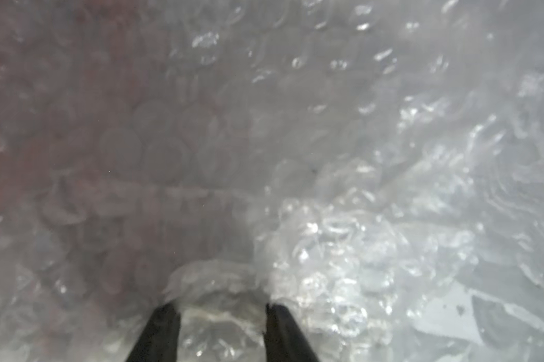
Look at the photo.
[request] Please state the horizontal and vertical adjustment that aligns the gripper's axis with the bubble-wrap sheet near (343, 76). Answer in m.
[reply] The gripper should go 0.031 m to the right and 0.060 m up.
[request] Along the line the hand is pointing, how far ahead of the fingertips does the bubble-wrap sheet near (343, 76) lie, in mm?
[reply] About 26 mm.
